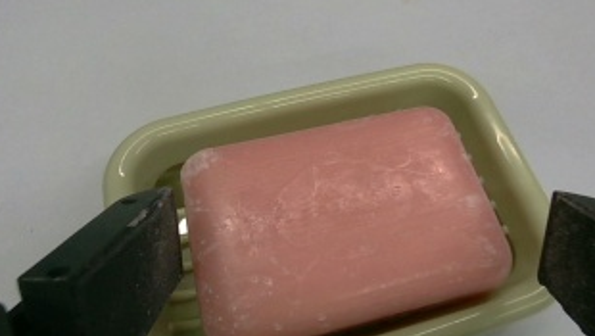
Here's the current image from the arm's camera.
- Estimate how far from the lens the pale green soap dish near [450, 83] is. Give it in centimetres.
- 14 cm from the camera.
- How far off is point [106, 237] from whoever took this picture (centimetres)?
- It's 7 cm away.
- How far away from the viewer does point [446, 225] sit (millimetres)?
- Depth: 100 mm.
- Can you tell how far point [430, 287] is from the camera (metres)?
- Close to 0.10 m.
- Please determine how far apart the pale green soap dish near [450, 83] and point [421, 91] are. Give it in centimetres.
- It's about 1 cm.
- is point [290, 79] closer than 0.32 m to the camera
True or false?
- True.
